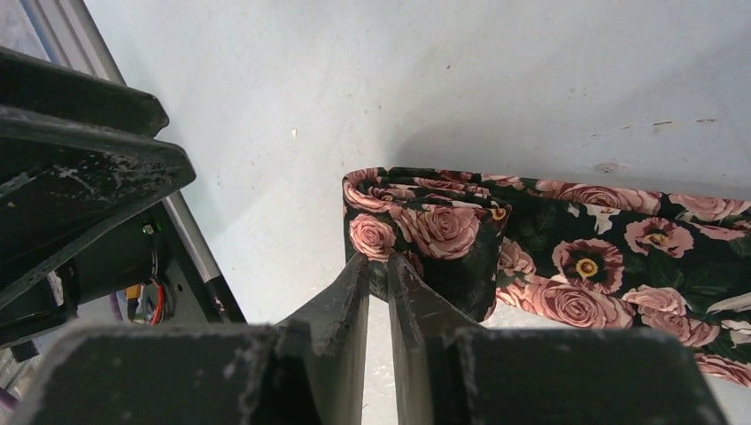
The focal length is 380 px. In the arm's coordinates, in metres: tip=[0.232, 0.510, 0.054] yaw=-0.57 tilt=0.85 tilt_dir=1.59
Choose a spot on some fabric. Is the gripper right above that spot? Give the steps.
Fabric: pixel (603, 257)
Where the gripper would land: (423, 234)
Offset right in the image ≈ 0.076 m
Offset up in the image ≈ 0.004 m
Image right, in the arm's axes = (cos(yaw), sin(yaw)) = (cos(-0.57), sin(-0.57)) = (0.842, -0.540)
Image up, in the arm's axes = (-sin(yaw), cos(yaw)) = (0.540, 0.842)
Move = offset right × image right + offset up × image up = 0.076 × (0.842, -0.540) + 0.004 × (0.540, 0.842) = (0.066, -0.038) m
New position = tip + move = (0.232, 0.510) + (0.066, -0.038) = (0.298, 0.472) m
Length of the move = √(0.066² + (-0.038)²) = 0.076 m
Lined up (within 0.02 m)? 0.076 ≥ 0.02, so no
